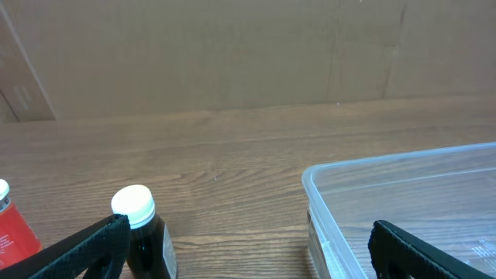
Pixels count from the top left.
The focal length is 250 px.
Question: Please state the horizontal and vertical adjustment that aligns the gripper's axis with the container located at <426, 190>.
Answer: right: 19.6 centimeters, down: 9.8 centimeters

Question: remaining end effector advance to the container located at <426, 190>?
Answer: 15.2 centimeters

